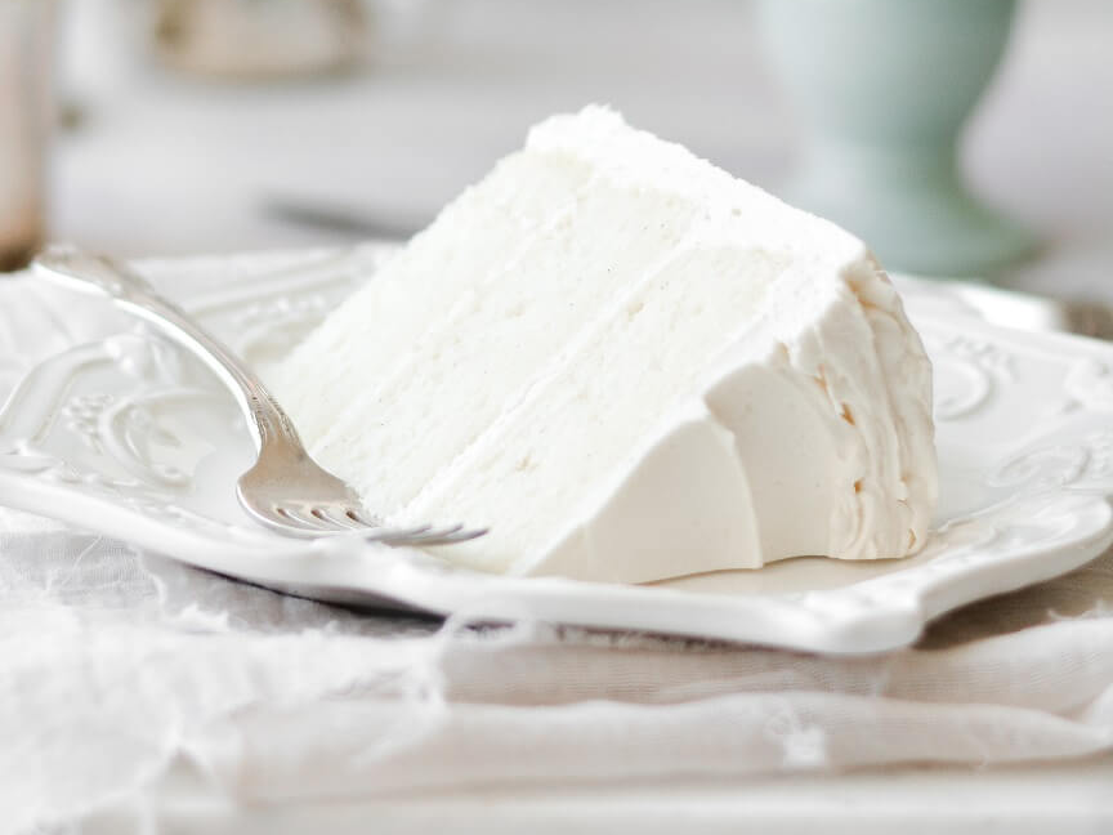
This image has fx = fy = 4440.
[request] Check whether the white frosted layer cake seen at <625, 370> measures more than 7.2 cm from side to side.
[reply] yep
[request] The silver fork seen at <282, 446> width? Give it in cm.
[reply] 2.0 cm
